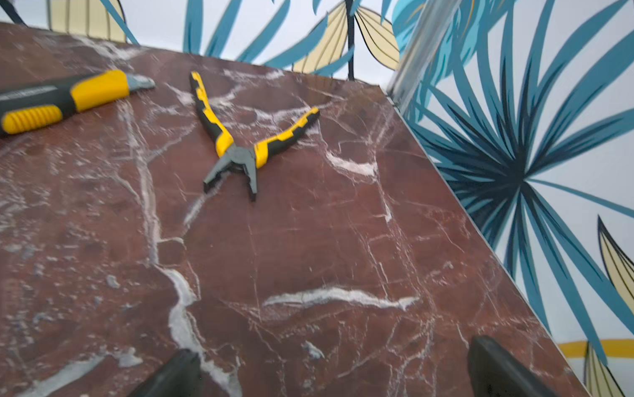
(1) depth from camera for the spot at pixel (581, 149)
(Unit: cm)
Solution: Roughly 28.0 cm.
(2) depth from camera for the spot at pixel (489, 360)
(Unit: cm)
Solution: Roughly 8.3 cm.
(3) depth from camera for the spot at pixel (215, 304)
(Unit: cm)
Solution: Roughly 19.7 cm.
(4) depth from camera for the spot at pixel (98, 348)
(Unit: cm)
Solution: Roughly 16.7 cm.
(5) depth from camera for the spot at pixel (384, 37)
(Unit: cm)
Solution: Roughly 46.4 cm.
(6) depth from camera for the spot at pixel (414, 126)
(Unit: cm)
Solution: Roughly 52.1 cm.
